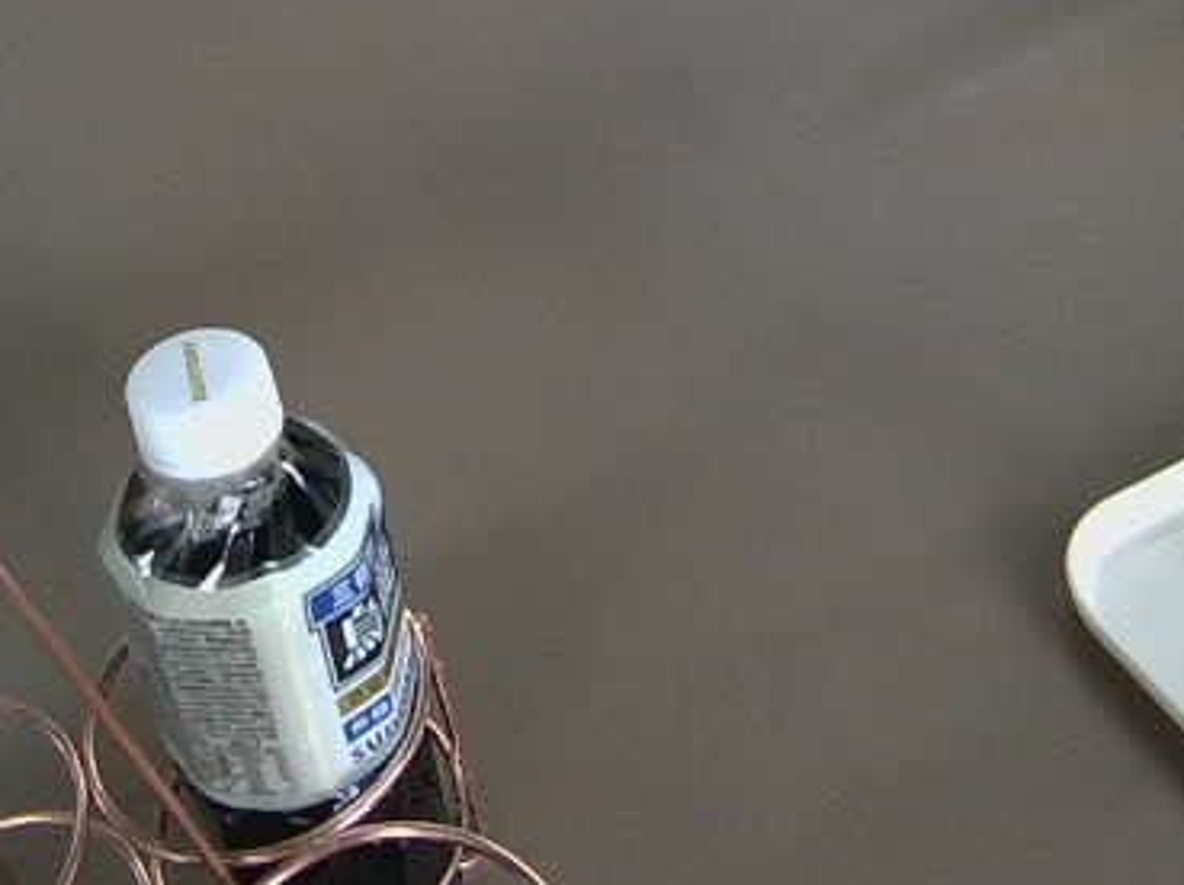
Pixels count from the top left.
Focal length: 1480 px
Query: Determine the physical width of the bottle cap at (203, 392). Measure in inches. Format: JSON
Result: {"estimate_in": 1.2}
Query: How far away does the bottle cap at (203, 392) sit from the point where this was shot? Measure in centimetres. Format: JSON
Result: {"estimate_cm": 30.1}
